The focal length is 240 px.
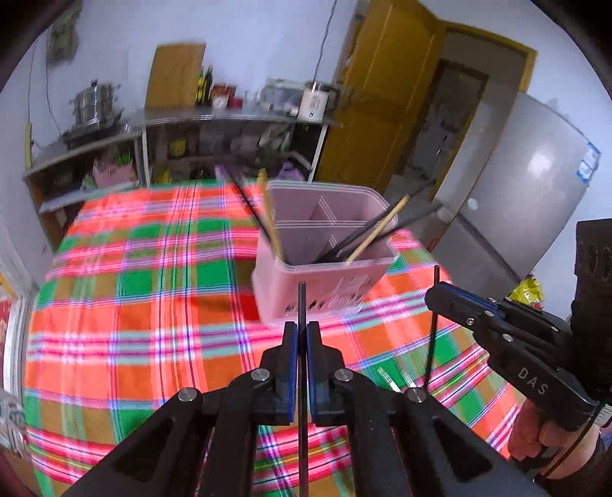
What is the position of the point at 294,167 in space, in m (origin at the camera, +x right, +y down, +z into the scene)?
(-0.060, -0.686, 1.511)

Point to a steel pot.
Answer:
[94, 101]

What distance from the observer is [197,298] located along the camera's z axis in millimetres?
275

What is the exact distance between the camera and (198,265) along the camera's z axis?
30.6 centimetres

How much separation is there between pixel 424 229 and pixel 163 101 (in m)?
2.413

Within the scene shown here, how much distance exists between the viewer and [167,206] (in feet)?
1.313

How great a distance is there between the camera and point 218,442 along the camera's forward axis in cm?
4.7

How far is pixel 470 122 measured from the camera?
184.9cm

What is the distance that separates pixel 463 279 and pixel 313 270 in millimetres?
1143

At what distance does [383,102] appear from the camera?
1.315 m

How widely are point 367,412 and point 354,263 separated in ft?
0.602

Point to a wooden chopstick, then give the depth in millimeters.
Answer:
(272,226), 186 millimeters

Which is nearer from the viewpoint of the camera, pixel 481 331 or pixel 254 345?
pixel 481 331

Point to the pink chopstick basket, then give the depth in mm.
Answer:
(325, 283), 244 mm

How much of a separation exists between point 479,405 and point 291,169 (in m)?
1.510

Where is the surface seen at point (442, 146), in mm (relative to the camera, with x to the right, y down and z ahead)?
(2402, -2077, 3144)

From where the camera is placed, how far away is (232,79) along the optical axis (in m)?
1.088

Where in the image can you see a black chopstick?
(302, 306)

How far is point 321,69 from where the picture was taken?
1.258 meters

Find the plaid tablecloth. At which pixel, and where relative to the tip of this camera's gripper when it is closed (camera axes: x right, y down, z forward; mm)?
(153, 306), offset (-188, 14, 120)

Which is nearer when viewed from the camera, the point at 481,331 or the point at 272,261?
the point at 481,331

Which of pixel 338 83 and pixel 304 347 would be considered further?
pixel 338 83
